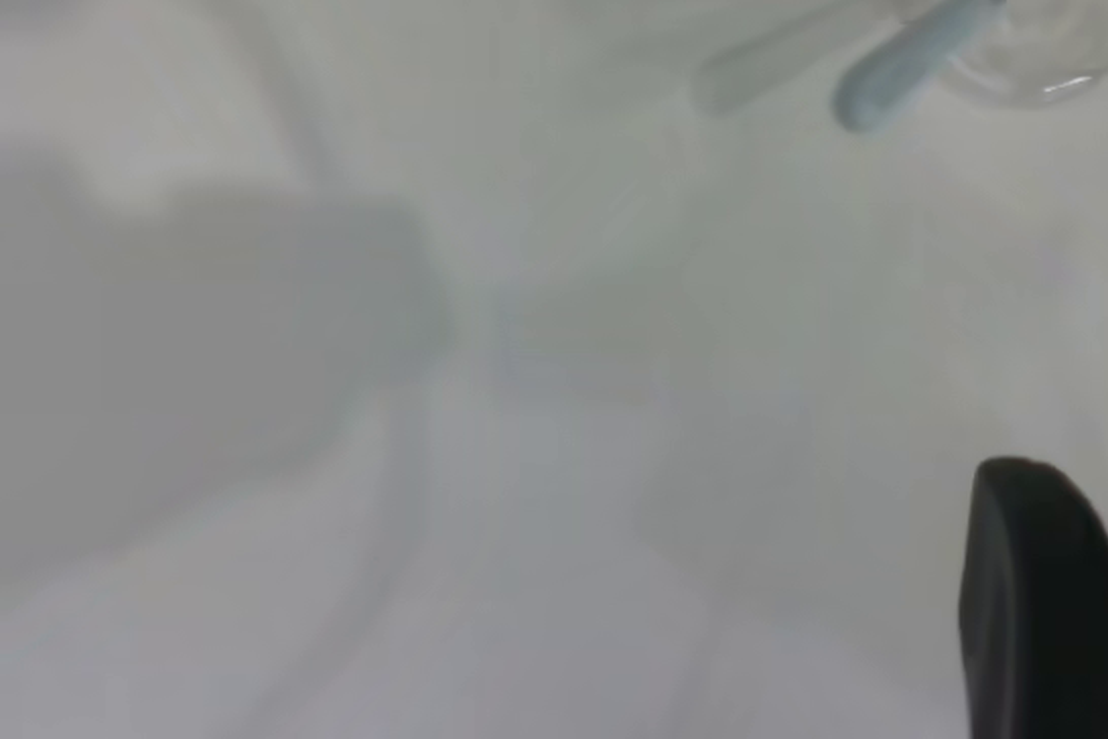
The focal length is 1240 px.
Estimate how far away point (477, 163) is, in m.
0.267
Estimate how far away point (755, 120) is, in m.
0.299
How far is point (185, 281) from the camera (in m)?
0.242
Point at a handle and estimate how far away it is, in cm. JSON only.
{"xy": [873, 90], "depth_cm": 31.1}
